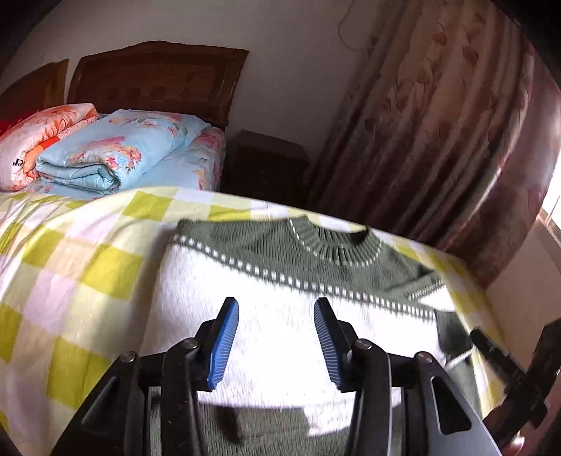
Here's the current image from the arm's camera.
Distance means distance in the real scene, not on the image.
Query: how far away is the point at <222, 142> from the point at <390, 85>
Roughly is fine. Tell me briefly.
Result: Close to 100 centimeters.
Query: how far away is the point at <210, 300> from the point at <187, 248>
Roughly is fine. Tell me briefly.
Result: Close to 5 centimeters.
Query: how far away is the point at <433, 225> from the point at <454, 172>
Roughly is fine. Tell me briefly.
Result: Close to 18 centimeters.
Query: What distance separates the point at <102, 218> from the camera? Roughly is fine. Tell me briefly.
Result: Roughly 19 centimeters from the viewpoint.
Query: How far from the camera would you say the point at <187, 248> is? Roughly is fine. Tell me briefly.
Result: I'd say 18 centimeters.
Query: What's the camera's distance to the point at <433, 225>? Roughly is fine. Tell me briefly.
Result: Roughly 51 centimeters from the viewpoint.
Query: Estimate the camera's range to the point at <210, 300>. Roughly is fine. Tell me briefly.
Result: Around 16 centimeters.
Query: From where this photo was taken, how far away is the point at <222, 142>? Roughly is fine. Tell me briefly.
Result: The point at <222, 142> sits about 115 centimeters away.
